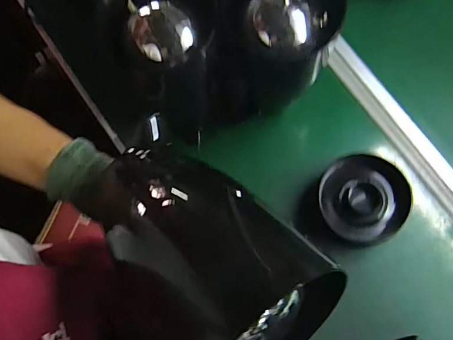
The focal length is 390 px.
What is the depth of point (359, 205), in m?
0.508
